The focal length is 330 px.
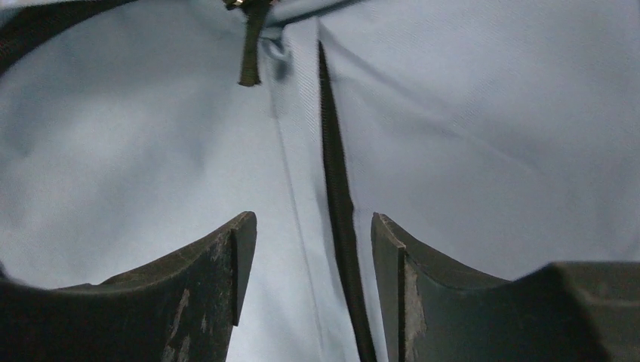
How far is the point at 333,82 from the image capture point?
0.554ft

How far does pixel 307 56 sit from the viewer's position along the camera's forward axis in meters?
0.158

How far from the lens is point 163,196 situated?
0.204m

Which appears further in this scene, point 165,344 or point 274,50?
point 274,50

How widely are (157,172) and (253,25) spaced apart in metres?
0.105

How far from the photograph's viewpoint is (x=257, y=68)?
0.170 m

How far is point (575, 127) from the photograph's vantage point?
157mm

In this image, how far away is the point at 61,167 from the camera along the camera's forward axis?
0.180 metres

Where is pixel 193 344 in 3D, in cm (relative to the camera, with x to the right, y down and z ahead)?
(-3.2, 4.0, 7.9)

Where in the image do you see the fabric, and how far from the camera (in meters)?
(467, 113), 0.171 meters

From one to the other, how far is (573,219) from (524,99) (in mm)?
64

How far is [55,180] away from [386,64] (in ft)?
0.633

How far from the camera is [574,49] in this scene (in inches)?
6.04

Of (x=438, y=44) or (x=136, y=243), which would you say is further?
(x=136, y=243)

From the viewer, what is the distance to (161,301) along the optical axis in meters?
0.063

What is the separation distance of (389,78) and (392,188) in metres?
0.059

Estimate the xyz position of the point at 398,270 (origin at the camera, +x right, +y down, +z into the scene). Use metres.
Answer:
(0.020, 0.025, 0.089)
